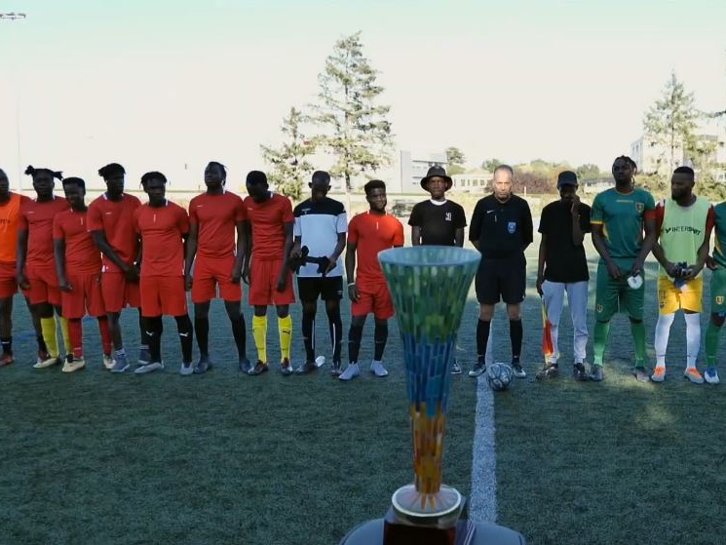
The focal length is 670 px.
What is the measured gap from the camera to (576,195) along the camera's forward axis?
559cm

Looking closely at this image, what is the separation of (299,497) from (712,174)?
41501 mm

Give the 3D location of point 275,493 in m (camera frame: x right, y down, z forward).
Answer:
(-0.47, 1.20, 3.73)

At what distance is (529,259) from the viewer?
16900 mm

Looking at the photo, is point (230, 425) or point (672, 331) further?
point (672, 331)

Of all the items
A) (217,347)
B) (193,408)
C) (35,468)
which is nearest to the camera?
(35,468)

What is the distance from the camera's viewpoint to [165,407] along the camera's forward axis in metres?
5.45

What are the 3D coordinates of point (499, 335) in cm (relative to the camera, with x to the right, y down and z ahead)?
(162, 75, 783)

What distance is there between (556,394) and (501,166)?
2033 mm

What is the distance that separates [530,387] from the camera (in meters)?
5.60

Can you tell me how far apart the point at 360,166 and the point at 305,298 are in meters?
41.2

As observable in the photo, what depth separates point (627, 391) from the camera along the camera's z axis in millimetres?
5392

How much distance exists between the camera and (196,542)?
3.25 m

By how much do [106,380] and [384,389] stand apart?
2.55m

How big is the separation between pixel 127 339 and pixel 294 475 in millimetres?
4806

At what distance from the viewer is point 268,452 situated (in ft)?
14.3

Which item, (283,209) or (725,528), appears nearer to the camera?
(725,528)

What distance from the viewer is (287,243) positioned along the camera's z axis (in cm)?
614

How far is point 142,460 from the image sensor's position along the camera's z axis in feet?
14.2

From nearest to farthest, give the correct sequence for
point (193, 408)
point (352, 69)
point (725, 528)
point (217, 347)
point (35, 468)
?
1. point (725, 528)
2. point (35, 468)
3. point (193, 408)
4. point (217, 347)
5. point (352, 69)

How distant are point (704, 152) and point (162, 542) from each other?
146 ft

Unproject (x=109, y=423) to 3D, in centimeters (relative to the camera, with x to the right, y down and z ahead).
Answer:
(-181, 109, 510)
